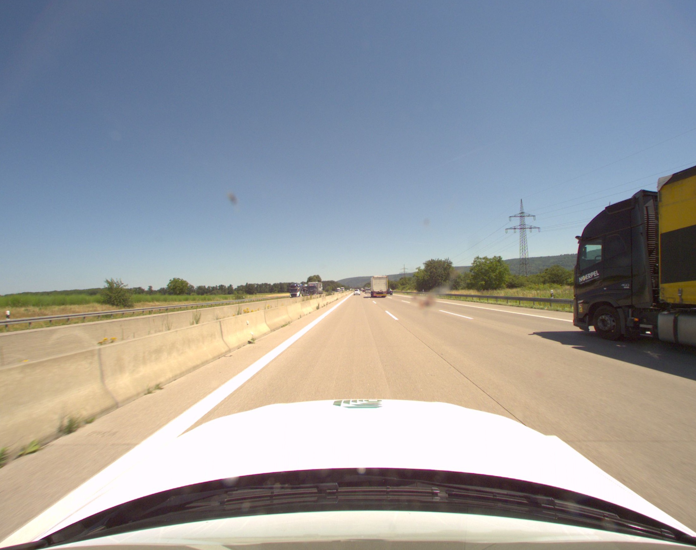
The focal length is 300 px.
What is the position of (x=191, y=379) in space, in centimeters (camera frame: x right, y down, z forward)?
(-269, 178, 515)

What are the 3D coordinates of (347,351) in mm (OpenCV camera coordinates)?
(-11, 1862, 7285)

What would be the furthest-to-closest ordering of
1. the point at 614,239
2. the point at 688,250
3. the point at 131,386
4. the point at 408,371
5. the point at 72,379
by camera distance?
the point at 614,239 → the point at 688,250 → the point at 408,371 → the point at 131,386 → the point at 72,379

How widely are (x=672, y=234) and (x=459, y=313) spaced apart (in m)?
11.8

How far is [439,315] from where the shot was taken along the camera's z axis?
16.8 meters

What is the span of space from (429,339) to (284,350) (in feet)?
13.8

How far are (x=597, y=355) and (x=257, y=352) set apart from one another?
780cm

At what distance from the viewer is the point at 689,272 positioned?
6427 mm

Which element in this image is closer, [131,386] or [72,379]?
[72,379]

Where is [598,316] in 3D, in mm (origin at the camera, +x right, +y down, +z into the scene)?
(7352, 1216, 8604)

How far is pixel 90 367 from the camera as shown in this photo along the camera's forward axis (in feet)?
12.7

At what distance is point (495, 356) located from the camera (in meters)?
6.39

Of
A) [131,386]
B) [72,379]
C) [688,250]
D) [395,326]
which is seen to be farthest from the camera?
[395,326]

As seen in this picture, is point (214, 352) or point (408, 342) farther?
point (408, 342)

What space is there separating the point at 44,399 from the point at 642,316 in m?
11.4

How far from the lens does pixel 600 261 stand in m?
8.62

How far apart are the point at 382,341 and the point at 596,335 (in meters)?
6.55

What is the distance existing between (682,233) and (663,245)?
46 cm

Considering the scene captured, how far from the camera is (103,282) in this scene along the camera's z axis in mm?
37762

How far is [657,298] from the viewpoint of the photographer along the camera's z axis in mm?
6882

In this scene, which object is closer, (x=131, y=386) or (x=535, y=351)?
(x=131, y=386)

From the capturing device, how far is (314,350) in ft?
24.5

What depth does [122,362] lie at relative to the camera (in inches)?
174
